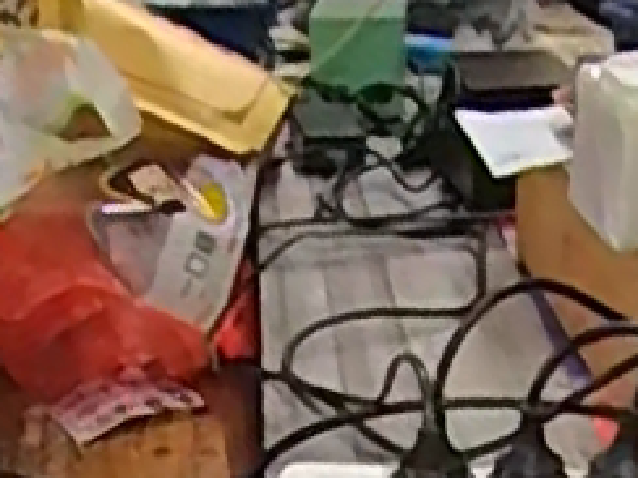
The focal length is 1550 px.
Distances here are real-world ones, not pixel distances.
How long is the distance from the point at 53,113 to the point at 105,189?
68 mm

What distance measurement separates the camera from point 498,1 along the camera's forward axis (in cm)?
156.0

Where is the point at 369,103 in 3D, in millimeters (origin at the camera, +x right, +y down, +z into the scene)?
(41, -110, 1260)

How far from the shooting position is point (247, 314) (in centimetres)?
101.7

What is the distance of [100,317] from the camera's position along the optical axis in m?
1.069

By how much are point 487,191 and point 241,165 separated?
6.76 inches

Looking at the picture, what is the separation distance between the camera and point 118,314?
3.481ft

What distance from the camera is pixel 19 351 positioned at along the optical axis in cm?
106.9

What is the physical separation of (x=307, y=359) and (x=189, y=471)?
0.138 metres

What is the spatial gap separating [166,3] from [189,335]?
1.607ft

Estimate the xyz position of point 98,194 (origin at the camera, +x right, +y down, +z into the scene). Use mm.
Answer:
(-144, -29, 1020)

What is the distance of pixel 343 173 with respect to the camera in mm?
1125

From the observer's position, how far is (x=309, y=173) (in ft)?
3.709

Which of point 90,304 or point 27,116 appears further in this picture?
point 90,304

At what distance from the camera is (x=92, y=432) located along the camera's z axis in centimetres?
100.3

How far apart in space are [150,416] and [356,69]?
1.245 ft

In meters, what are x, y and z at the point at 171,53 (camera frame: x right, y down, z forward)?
(-0.099, -0.125, 1.059)

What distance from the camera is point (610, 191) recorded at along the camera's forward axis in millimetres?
698

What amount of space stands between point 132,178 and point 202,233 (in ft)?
0.203
